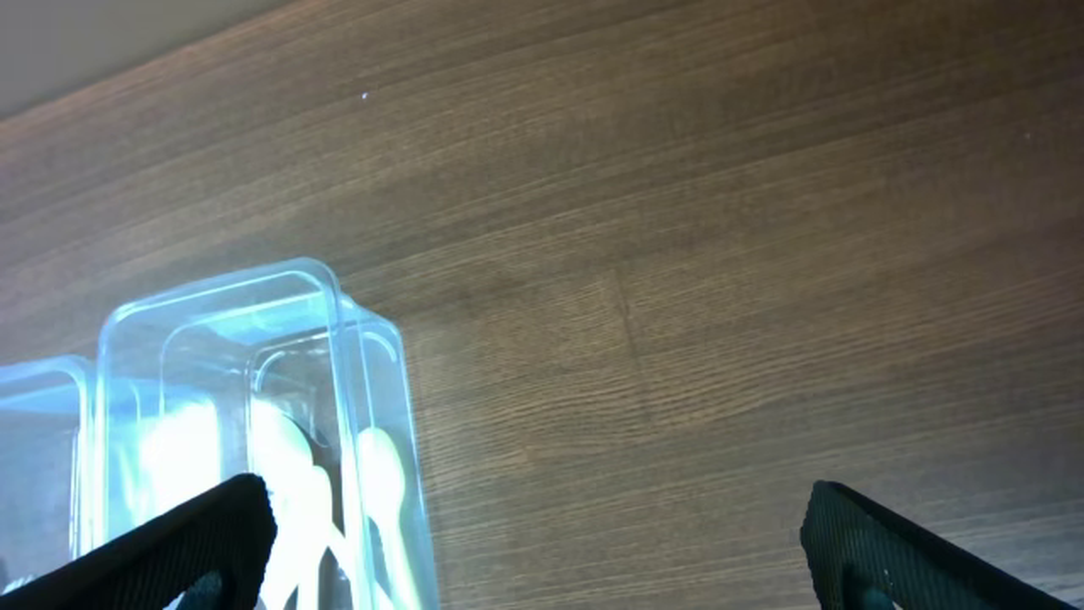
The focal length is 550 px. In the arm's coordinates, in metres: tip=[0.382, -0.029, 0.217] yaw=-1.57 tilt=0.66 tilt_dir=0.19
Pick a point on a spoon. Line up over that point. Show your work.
Spoon: pixel (381, 466)
Spot straight below the gripper: (597, 450)
Offset right in the image ≈ -0.130 m
Offset up in the image ≈ -0.012 m
Image right, in the arm's axes = (cos(yaw), sin(yaw)) = (cos(-1.57), sin(-1.57)) = (0.001, -1.000)
Image up, in the arm's axes = (-sin(yaw), cos(yaw)) = (1.000, 0.001)
Move = offset right × image right + offset up × image up = -0.130 × (0.001, -1.000) + (-0.012) × (1.000, 0.001) = (-0.012, 0.130) m
New position = tip + move = (0.382, -0.029) + (-0.012, 0.130) = (0.370, 0.101) m
Length of the move = √((-0.012)² + 0.130²) = 0.131 m
Lined up already (within 0.02 m)? 0.131 ≥ 0.02, so no
